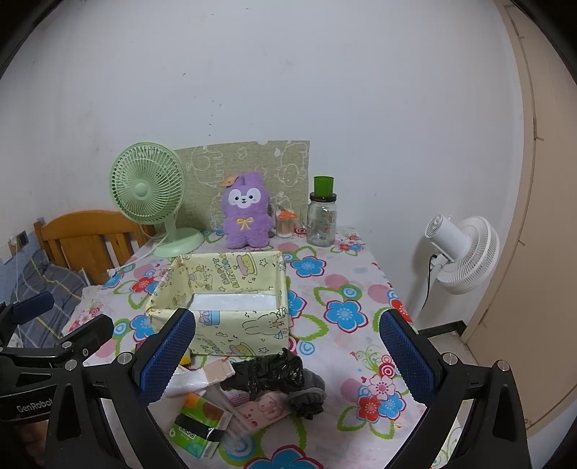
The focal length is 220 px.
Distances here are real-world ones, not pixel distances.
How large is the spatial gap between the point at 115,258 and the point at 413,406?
1093 mm

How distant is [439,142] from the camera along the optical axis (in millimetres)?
592

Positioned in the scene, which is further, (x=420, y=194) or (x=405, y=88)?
(x=420, y=194)

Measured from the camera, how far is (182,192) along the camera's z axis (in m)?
0.492

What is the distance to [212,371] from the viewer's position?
0.231 metres

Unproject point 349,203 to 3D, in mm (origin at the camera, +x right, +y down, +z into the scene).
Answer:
(207, -143, 699)

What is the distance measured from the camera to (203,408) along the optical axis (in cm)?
18.7

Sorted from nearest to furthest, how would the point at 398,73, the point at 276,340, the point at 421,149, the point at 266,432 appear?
the point at 266,432
the point at 276,340
the point at 398,73
the point at 421,149

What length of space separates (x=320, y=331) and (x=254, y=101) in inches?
24.52

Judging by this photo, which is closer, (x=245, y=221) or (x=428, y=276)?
(x=245, y=221)

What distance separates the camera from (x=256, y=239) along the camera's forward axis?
59.8cm

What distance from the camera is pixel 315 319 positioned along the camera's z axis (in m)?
0.372

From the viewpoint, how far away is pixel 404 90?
0.516m

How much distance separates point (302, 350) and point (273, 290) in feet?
0.445

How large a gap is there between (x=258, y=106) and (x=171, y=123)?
0.940ft

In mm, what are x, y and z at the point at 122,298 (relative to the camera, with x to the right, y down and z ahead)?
(-379, 118, 399)

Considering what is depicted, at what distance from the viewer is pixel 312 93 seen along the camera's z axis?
0.540m
